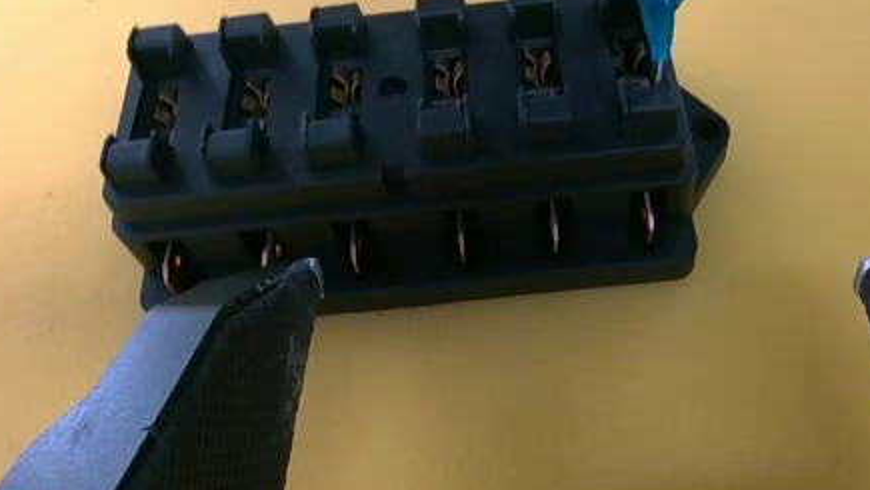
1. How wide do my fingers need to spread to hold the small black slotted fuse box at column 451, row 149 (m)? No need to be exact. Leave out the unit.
0.05
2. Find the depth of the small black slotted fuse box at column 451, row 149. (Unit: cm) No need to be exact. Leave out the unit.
12
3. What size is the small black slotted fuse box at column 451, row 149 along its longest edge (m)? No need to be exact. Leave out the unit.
0.10
